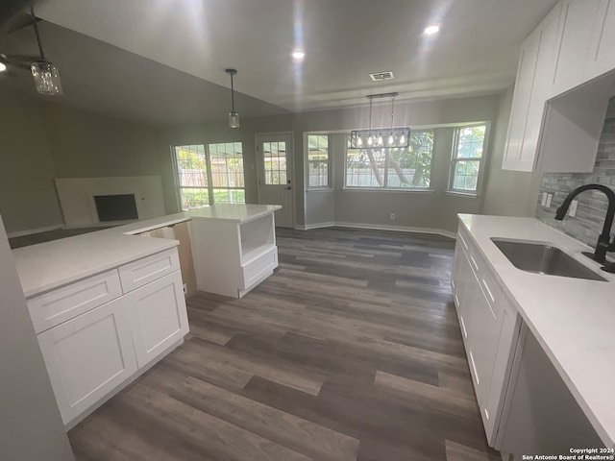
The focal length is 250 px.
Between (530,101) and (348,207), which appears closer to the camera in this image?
(530,101)

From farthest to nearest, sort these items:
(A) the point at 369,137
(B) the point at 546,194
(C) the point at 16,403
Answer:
(A) the point at 369,137, (B) the point at 546,194, (C) the point at 16,403

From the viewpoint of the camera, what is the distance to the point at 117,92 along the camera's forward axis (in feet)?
13.7

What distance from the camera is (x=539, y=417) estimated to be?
108 centimetres

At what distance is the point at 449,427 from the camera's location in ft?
4.60

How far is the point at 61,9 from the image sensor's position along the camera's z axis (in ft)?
5.51

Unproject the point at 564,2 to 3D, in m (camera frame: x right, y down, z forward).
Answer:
(1.52, -1.35, 1.51)

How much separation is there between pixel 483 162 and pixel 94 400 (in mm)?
5313

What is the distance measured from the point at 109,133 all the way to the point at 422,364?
785 cm

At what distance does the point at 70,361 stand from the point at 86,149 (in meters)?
6.51

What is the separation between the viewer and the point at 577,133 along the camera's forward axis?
61.7 inches

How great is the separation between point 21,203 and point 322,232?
6119mm

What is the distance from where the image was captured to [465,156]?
451 centimetres

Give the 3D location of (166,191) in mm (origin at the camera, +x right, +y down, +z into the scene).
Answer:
(-3972, -1098, 7188)

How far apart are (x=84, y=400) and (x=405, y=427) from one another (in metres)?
1.80

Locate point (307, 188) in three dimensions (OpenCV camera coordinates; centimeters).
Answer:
(1, -90, 548)

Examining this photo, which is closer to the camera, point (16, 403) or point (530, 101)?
point (16, 403)

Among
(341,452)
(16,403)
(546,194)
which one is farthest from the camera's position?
(546,194)

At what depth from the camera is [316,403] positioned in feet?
5.10

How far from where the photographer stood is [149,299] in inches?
68.4

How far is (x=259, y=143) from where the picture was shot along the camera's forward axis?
221 inches

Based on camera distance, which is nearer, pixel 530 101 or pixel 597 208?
pixel 597 208

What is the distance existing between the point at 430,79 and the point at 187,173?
6017 mm
